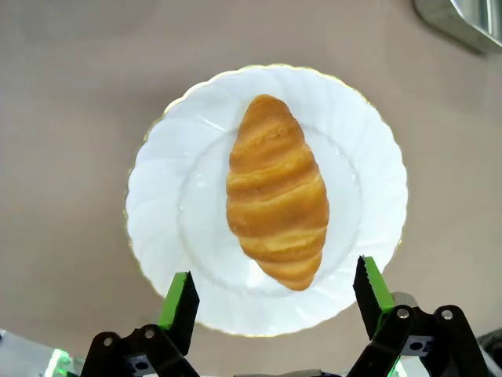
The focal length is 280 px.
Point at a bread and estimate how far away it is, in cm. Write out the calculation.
Pixel: (278, 207)
Edges: (227, 192), (325, 192)
Apparent size = 325 - 227 = 98 px
True size: about 6.4 cm
Depth = focal length * true size / apparent size = 280 * 6.4 / 98 = 18.3 cm
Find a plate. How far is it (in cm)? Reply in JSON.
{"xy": [178, 231], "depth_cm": 20.8}
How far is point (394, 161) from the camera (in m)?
0.20
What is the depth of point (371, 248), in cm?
22.7
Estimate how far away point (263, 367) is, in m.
0.28
